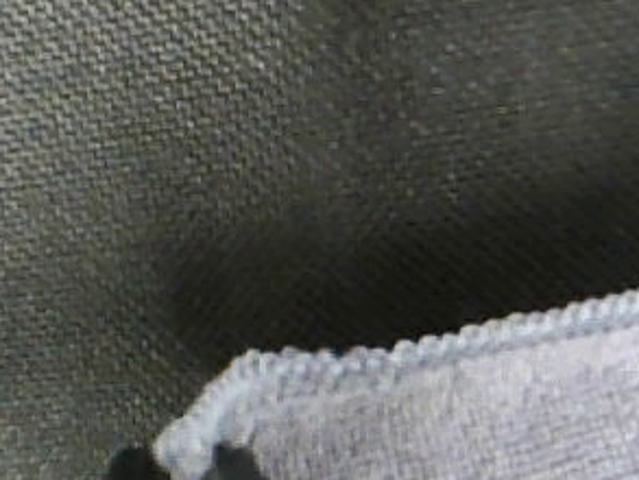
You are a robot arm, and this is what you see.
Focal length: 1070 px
- What's the distance from my viewpoint to point (450, 310) in inches?
= 6.3
- What's the distance from my viewpoint to point (297, 243) in inches?
= 6.2
- What's the distance from my viewpoint to point (136, 51) in inches?
= 6.0
- What's the distance from my viewpoint to point (347, 112) in inches?
= 6.1
- What's the distance from my viewpoint to point (445, 208) in inches?
= 6.2
- What's the distance from my viewpoint to point (230, 286) in inches?
= 6.2
- Point (485, 271) — depth in inches?
= 6.2
